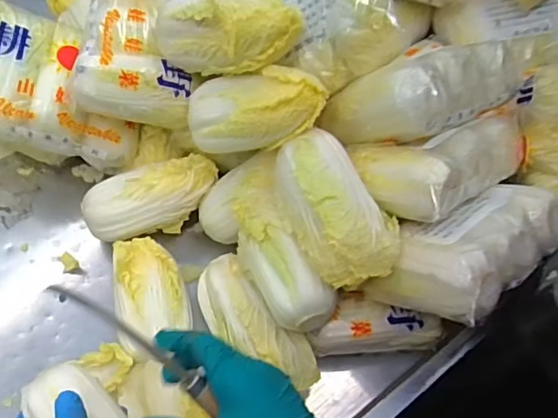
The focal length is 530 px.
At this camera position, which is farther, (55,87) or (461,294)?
(55,87)

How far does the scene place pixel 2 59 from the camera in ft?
1.697

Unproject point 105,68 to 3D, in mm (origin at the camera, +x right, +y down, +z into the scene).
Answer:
(-169, -137, 505)

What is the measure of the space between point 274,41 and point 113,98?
167 mm

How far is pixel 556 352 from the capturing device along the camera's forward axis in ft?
1.536

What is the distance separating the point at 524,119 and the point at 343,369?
12.36 inches

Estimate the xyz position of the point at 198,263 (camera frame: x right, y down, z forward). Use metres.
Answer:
(-0.091, 0.061, 0.587)

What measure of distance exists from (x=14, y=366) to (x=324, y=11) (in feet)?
1.540

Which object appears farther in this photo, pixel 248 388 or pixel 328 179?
pixel 328 179

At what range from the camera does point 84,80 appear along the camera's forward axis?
0.495 meters

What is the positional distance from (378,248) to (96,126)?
333 millimetres

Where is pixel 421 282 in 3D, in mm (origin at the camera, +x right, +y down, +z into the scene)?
(116, 61, 444)

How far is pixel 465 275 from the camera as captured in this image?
420 mm

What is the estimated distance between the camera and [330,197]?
448 millimetres

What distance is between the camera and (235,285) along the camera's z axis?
52.0 centimetres

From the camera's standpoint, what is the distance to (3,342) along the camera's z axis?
1.732ft

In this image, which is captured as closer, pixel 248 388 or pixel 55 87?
pixel 248 388

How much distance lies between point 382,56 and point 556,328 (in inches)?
11.27

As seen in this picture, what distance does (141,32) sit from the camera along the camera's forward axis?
0.531 meters

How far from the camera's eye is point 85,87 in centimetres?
49.6

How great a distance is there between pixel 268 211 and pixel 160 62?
0.609 feet

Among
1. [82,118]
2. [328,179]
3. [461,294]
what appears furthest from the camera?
[82,118]

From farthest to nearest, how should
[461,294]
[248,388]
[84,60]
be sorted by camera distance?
[84,60] → [461,294] → [248,388]
